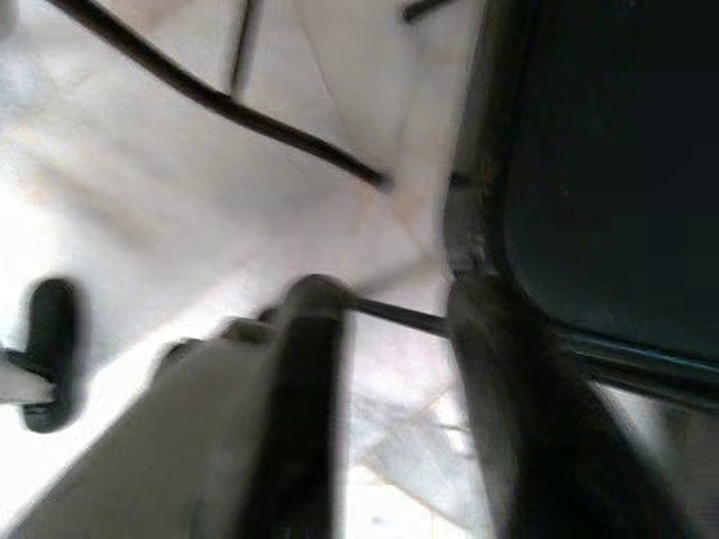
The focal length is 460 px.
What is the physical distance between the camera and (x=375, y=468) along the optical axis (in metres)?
0.626

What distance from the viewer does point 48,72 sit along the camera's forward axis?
584 millimetres

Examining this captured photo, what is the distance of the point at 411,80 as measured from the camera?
2.023 feet

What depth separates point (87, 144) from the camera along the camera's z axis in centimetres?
58.8

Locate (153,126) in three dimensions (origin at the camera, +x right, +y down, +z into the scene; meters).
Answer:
(-0.267, -0.180, 0.591)

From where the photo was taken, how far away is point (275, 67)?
0.601 metres

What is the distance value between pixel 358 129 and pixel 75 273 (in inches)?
16.39

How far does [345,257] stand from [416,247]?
0.098 m

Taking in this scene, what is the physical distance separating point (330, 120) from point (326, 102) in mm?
24

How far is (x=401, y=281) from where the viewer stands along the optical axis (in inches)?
24.11

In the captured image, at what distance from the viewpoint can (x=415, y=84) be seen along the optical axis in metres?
0.617

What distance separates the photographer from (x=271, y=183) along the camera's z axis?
23.78 inches

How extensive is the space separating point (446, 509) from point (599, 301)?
1.699 feet

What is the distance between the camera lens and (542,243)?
22.5 centimetres

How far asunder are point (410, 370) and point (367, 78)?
39.9cm

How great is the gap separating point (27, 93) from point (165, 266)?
28.0 centimetres

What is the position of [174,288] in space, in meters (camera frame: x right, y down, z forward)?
(-0.240, 0.031, 0.593)

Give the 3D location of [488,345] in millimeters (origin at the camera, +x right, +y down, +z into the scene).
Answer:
(22, 14, 76)
